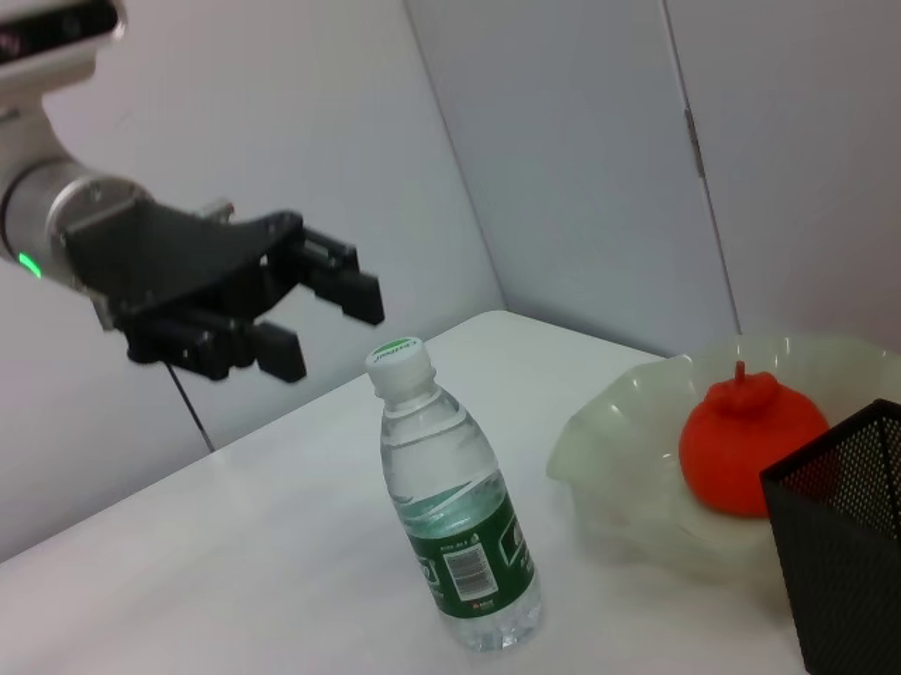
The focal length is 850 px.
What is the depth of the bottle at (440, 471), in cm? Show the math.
True size ≈ 18.1 cm
Opposite edges: (389, 343), (511, 646)
Apparent size = √((511 − 389)² + (646 − 343)²) = 327 px
Distance from the camera = focal length × true size / apparent size = 850 × 18.1 / 327 = 47.0 cm
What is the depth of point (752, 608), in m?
0.436
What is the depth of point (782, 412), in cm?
48.9
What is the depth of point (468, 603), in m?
0.451
